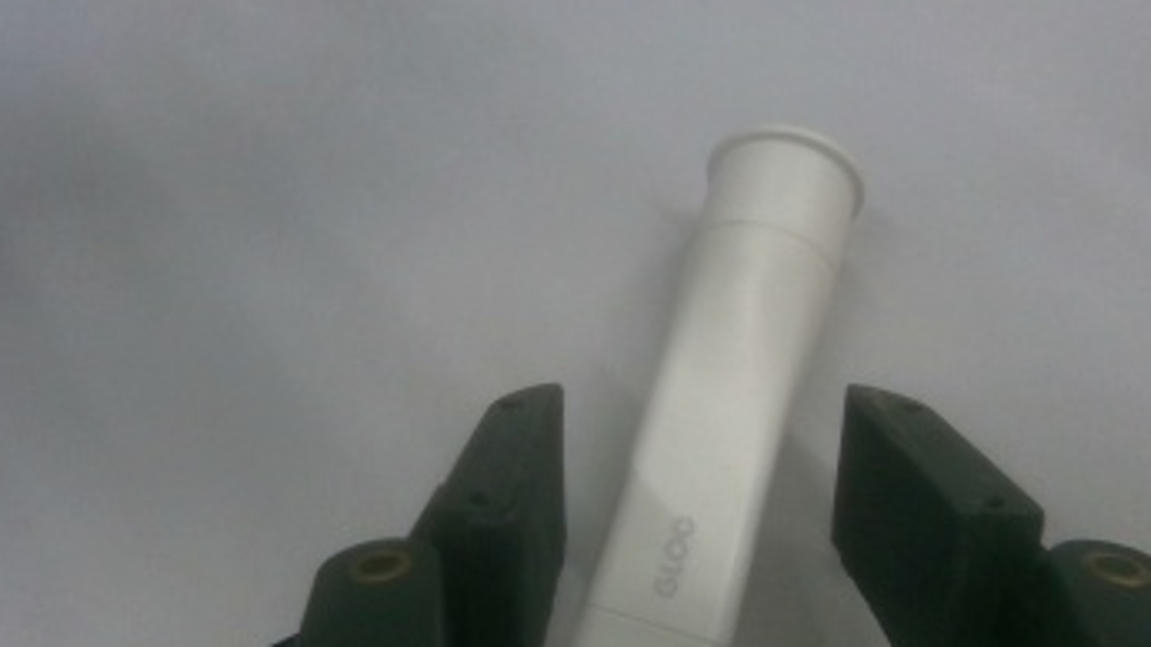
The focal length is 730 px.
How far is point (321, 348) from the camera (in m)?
0.131
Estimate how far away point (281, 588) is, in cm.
11.4
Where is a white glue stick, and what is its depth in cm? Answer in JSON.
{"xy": [785, 188], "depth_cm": 11.0}
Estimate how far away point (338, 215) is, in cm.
14.4
